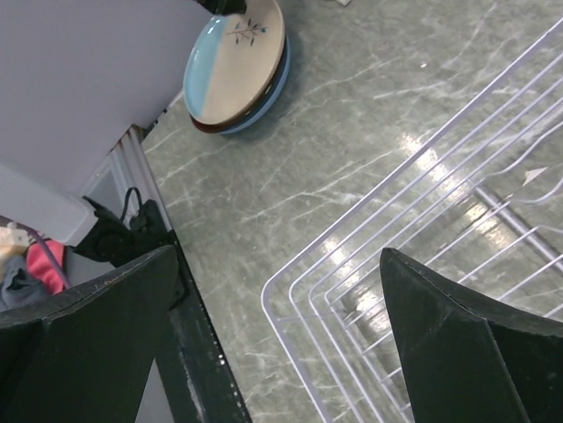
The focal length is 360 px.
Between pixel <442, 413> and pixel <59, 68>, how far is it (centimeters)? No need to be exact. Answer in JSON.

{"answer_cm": 71}

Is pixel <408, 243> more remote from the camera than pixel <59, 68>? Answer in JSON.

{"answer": false}

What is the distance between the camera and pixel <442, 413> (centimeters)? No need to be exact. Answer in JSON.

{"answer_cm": 9}

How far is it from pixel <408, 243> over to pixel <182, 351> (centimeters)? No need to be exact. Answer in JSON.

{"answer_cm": 36}

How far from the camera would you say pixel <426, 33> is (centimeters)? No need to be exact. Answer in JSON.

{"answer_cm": 43}

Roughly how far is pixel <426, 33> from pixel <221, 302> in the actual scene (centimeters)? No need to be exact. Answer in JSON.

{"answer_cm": 44}

